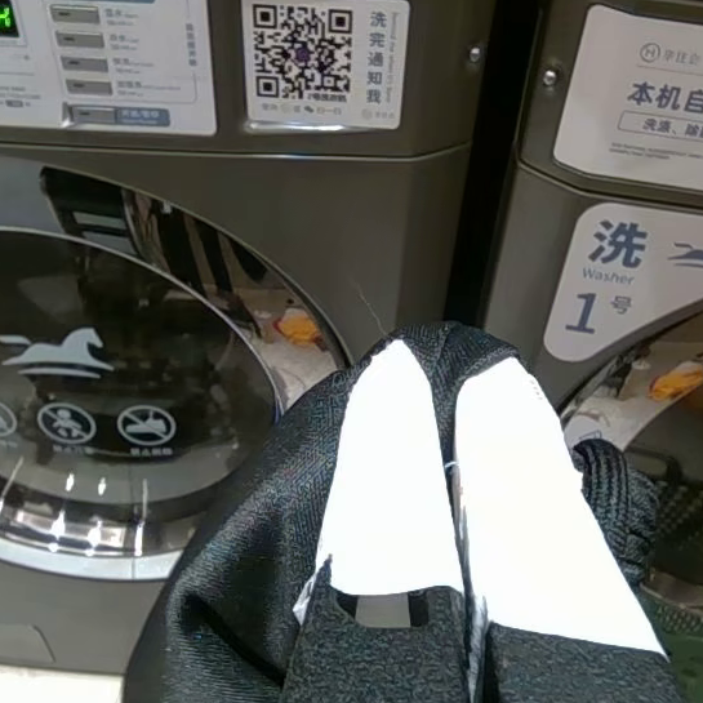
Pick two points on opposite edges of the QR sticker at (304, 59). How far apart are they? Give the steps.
True size ≈ 9.8 cm
Edges: (245, 56), (404, 65)
Size in pixels = √((404 − 245)² + (65 − 56)²) = 159 px
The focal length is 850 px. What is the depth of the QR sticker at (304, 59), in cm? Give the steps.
Distance from the camera = focal length × true size / size in pixels = 850 × 9.8 / 159 = 52.4 cm
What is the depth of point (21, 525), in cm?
89.7
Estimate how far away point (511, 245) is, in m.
0.628
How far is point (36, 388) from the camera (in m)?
0.759
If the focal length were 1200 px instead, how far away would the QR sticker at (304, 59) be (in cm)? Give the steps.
Distance from the camera = focal length × true size / size in pixels = 1200 × 9.8 / 159 = 74.0 cm
